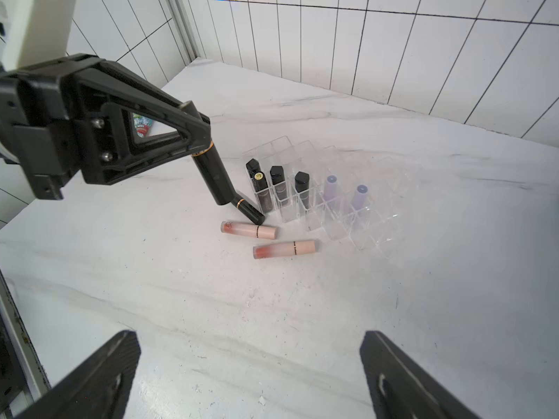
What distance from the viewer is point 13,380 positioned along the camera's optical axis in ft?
0.97

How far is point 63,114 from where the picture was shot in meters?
0.12

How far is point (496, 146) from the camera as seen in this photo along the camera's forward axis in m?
0.43

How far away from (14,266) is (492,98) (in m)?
0.91

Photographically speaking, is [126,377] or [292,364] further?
[292,364]

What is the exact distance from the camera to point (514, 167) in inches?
16.05

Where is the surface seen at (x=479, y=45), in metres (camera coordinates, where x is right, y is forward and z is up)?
(0.300, 0.400, 0.233)

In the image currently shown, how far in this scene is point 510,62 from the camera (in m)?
0.39

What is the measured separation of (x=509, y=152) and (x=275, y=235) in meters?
0.39

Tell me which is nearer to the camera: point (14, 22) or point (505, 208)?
point (14, 22)

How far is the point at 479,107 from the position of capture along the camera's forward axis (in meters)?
0.45

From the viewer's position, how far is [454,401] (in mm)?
70

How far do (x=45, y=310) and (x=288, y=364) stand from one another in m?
0.41

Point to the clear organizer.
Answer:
(370, 228)

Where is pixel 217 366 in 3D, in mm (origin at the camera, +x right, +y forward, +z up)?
(-83, 299, -192)

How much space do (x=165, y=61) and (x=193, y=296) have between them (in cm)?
67.3

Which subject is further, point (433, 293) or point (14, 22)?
point (433, 293)

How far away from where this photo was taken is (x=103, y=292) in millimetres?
361
